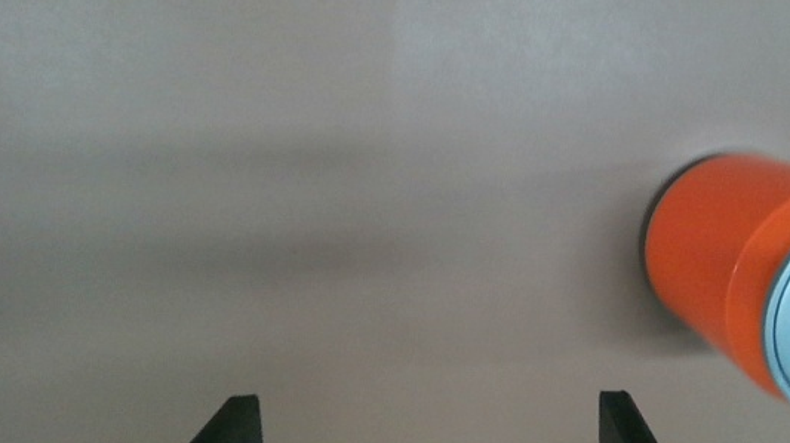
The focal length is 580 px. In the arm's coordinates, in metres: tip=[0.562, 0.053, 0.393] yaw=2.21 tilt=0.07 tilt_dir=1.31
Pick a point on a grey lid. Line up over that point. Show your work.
Grey lid: at (780, 289)
Spot straight below the gripper: (435, 183)
Gap right in the picture ≈ 0.227 m
Gap up in the picture ≈ -0.043 m
Picture right, in the arm's axes = (cos(yaw), sin(yaw)) = (cos(2.21), sin(2.21)) = (-0.597, 0.803)
Picture up, in the arm's axes = (-sin(yaw), cos(yaw)) = (-0.803, -0.597)
Move = gap right × picture right + gap up × picture up = 0.227 × (-0.597, 0.803) + (-0.043) × (-0.803, -0.597) = (-0.101, 0.208) m
Goal = tip + move = (0.562, 0.053) + (-0.101, 0.208) = (0.461, 0.261) m
Length of the move = √((-0.101)² + 0.208²) = 0.231 m
Lined up before the move (within 0.02 m)? 0.231 ≥ 0.02, so no
